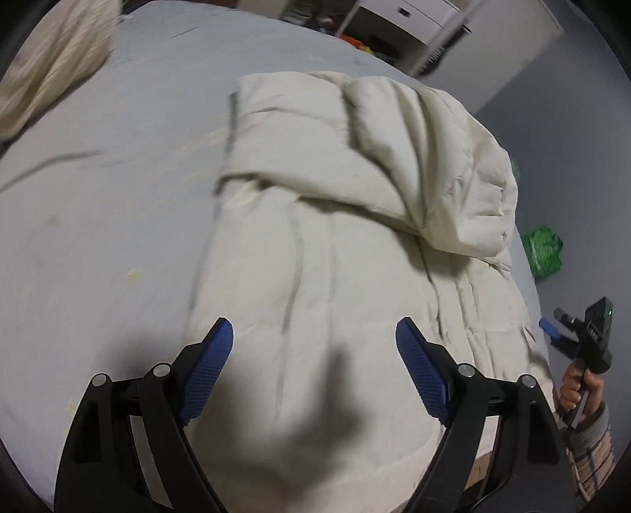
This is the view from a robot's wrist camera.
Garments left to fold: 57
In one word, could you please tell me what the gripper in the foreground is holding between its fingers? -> Nothing
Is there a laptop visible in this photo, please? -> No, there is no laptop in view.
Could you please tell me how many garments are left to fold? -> 57 garments
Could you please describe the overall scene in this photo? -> A cream padded garment or cloth lies partly folded on a pale grey covered surface, with two black gripper fingers with blue pads in the foreground. On the right, a hand holds another black gripper-like device near a crumpled green item. White furniture with a drawer and an open compartment can be seen at the top.
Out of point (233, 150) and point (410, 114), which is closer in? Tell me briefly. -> That would be point (233, 150).
